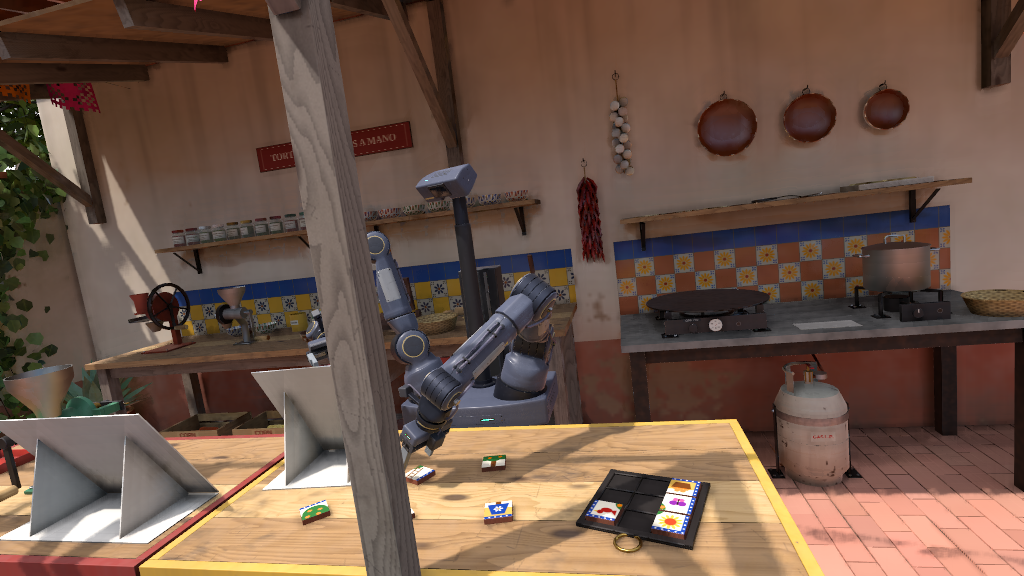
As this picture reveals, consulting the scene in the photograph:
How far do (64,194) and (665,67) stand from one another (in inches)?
168.54

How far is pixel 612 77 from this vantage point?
276.1cm

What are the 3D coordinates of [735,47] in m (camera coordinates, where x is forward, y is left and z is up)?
(2.662, -1.189, 1.279)

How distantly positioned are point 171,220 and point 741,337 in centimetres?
374.9

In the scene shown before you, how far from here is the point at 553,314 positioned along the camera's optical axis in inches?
108.32

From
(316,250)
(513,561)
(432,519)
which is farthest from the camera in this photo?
(432,519)

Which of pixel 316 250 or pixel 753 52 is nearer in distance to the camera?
pixel 316 250

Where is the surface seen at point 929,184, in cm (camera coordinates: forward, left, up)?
(235.1, -196.2, 48.6)

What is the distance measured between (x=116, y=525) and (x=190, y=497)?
0.143 metres

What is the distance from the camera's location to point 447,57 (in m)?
2.925

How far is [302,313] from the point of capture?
326.1 centimetres

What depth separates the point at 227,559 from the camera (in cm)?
94.6

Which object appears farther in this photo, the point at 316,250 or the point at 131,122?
the point at 131,122

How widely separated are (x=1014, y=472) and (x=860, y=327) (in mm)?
914

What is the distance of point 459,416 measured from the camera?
1477mm

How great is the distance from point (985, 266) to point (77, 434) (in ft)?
12.254

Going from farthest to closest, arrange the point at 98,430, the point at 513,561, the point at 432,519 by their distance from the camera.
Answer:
1. the point at 98,430
2. the point at 432,519
3. the point at 513,561

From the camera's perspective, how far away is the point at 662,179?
9.304 ft

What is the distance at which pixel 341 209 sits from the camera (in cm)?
68.5

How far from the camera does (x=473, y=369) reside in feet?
3.507

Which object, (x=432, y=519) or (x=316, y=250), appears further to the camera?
(x=432, y=519)

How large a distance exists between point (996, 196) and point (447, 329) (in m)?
2.862

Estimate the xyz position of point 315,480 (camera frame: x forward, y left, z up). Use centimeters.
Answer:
(121.7, 47.8, -46.8)
